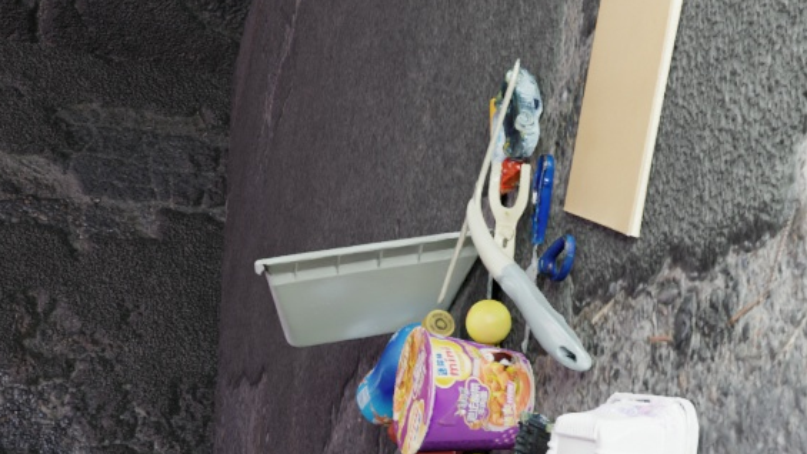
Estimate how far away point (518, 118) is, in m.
1.140
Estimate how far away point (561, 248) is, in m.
1.086
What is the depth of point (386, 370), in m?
1.334
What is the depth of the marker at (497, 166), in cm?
123.6
